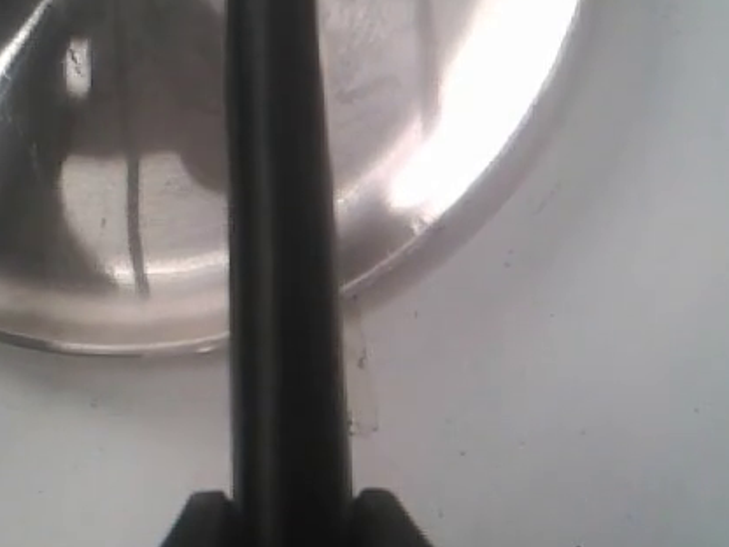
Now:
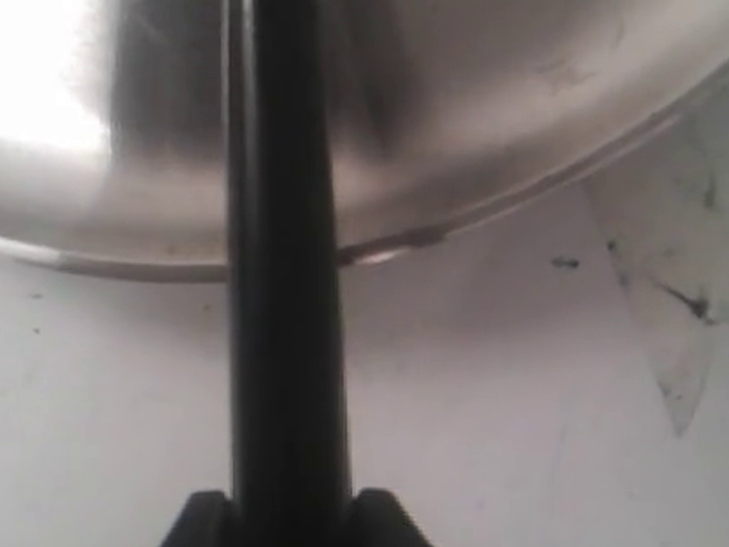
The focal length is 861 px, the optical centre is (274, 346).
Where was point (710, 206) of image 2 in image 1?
[361, 366]
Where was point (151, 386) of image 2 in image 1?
[14, 401]
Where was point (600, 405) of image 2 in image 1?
hidden
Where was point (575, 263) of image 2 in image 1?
hidden
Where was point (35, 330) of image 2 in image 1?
out of view
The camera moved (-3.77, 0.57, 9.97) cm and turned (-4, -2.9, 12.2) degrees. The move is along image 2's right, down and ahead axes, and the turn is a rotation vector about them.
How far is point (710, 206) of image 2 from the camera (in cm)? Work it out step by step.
In image 1: (361, 366)
Lens distortion: small
With the camera's turn undone = (361, 366) rotated by (4, 2.9, -12.2) degrees = (401, 283)
Parallax in x = 401 - 710 = -309 px
Pixels from centre = 401 - 274 = 127 px
Depth = (focal length * move right - pixels from centre * move ahead) / parallax = (861 * (-3.77) - 127 * 9.97) / (-309) = (-3245.97 - 1266.19) / (-309) = -4512.16 / (-309) = 14.6 cm
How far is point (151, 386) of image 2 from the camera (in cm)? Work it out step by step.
In image 1: (14, 401)
Lens distortion: small
With the camera's turn undone = (14, 401) rotated by (4, 2.9, -12.2) degrees = (72, 389)
Parallax in x = 72 - 151 = -79 px
Pixels from centre = 72 - 274 = -202 px
Depth = (focal length * move right - pixels from centre * move ahead) / parallax = (861 * (-3.77) - (-202) * 9.97) / (-79) = (-3245.97 - (-2013.94)) / (-79) = -1232.03 / (-79) = 15.6 cm
